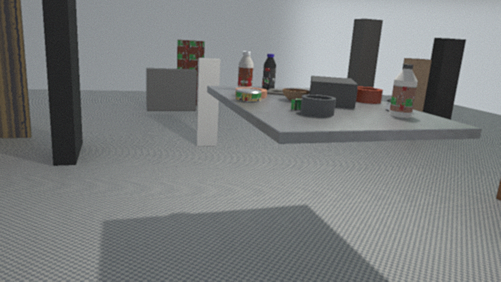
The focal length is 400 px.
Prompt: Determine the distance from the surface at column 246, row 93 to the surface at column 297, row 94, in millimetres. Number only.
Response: 182

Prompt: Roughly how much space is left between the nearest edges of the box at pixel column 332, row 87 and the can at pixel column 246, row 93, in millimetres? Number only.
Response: 161

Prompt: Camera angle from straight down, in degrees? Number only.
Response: 75

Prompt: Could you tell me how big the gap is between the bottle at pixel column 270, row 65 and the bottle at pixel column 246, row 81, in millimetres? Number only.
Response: 85

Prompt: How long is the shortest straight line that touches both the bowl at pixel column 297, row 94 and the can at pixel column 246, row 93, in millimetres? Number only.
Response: 88

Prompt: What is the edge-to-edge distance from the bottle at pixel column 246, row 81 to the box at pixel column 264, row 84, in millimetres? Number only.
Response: 59

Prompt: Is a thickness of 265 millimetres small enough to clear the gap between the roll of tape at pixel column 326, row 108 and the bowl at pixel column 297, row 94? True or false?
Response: false

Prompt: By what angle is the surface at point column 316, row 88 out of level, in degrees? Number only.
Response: 90

